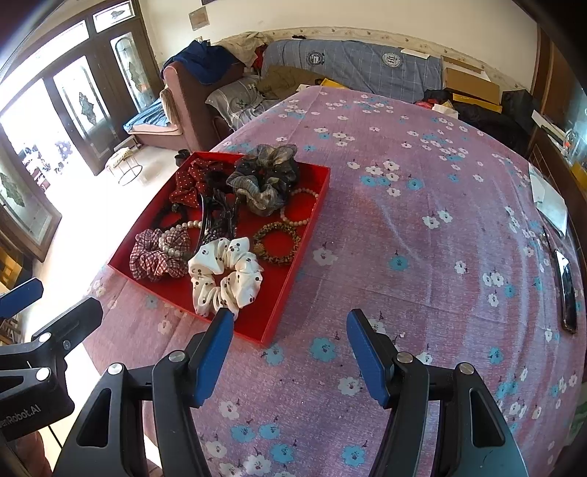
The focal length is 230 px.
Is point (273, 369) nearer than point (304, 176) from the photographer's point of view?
Yes

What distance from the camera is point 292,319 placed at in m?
0.220

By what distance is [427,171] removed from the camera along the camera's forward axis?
0.324 metres

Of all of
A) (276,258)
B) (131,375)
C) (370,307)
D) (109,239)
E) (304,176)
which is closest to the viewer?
(131,375)

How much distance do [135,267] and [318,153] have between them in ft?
1.100

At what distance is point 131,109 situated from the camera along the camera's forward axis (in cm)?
220.5

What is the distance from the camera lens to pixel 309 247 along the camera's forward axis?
0.264m

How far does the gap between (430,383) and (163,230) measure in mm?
329

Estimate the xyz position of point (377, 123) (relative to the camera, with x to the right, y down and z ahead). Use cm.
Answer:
(20.0, -29.7, 42.6)

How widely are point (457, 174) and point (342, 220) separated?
10.72 inches

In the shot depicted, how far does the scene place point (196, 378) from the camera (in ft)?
0.216

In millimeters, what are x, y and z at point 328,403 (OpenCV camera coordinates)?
(36, 138, 171)

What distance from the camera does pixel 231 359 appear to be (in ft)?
0.659

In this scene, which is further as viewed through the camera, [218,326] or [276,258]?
[276,258]

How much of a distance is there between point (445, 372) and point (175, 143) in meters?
2.420

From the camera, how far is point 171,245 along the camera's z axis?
0.251 meters

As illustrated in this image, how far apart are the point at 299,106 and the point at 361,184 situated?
329 mm

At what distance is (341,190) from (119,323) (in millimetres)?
360

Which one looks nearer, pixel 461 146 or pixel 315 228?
pixel 315 228

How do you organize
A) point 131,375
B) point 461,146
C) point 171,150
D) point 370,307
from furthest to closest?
1. point 171,150
2. point 461,146
3. point 370,307
4. point 131,375

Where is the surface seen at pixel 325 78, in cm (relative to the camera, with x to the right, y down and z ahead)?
(25.1, -124.3, 124.0)

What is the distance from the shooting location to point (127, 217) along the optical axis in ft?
5.069

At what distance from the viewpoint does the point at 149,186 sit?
1.721 meters
